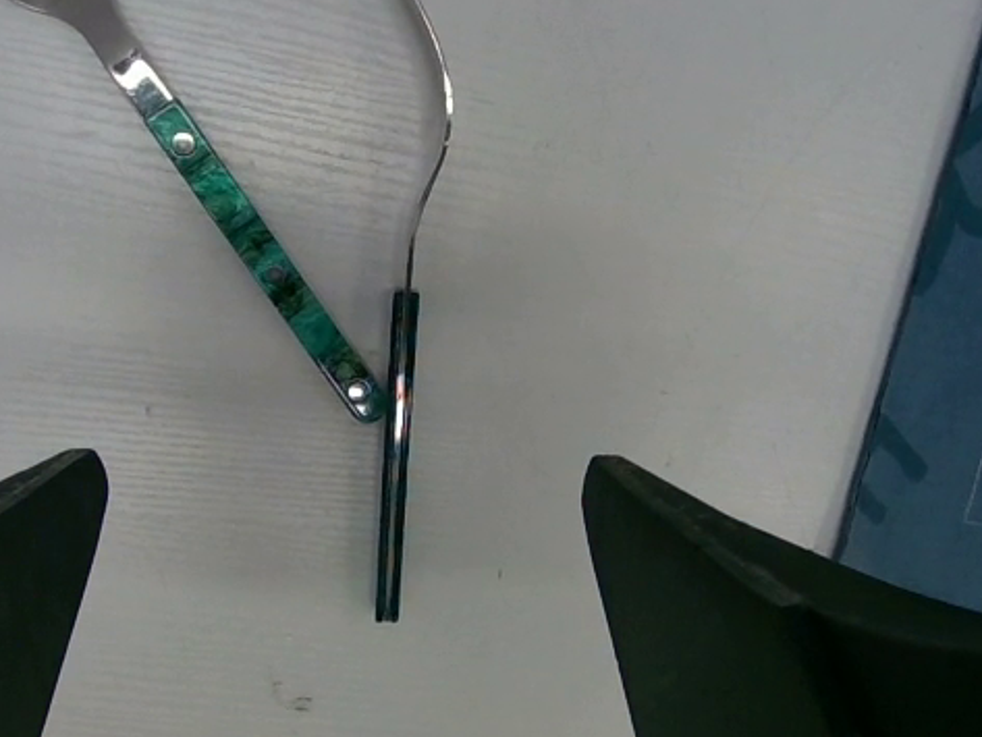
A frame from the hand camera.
> Which vertical rule-of-thirds line is the green-handled spoon at <237, 221> farther from: right or left?
Right.
> If you trim the photo inward from its left edge, which gets cut off first, the green-handled spoon at <237, 221> or the fork at <403, 387>?
The green-handled spoon.
